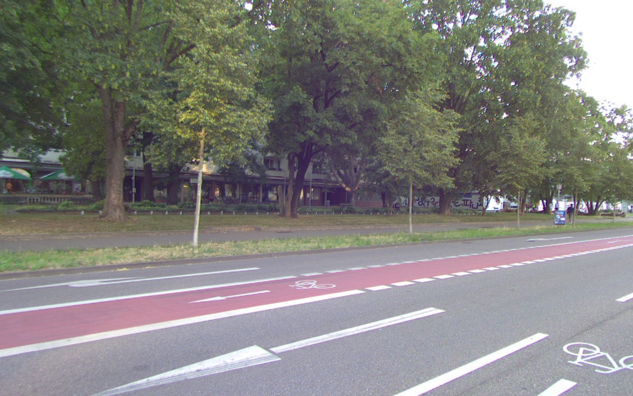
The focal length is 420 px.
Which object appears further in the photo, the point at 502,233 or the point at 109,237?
the point at 502,233

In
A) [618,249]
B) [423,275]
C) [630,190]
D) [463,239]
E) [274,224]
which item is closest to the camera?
[423,275]

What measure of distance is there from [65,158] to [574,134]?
40.4 m

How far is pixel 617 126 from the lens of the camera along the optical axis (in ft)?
157

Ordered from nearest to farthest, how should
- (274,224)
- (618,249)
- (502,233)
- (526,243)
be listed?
(618,249), (526,243), (274,224), (502,233)

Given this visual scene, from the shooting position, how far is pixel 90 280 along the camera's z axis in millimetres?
8092

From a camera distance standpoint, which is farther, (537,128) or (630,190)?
(630,190)

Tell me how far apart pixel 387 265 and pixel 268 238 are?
6.24 m

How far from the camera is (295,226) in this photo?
20.0 meters

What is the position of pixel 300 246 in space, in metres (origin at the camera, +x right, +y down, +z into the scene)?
(-0.53, 1.49, 13.63)

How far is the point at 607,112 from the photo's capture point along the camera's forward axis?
53.5 m

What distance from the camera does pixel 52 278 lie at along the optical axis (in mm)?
8314

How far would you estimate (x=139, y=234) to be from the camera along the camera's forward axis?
1547 cm

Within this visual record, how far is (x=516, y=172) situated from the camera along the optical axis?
25485mm

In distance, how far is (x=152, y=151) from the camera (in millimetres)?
12638

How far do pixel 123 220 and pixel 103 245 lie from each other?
17.1 feet

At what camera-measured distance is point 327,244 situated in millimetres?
14026

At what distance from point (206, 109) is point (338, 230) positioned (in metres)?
10.6

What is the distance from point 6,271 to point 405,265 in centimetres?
860

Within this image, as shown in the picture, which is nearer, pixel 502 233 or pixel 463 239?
pixel 463 239

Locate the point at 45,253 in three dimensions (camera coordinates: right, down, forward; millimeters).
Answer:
(-6764, 1322, 10556)

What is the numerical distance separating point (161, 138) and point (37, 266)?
5026mm

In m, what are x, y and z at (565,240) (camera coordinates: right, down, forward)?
(11.29, 1.85, 19.23)
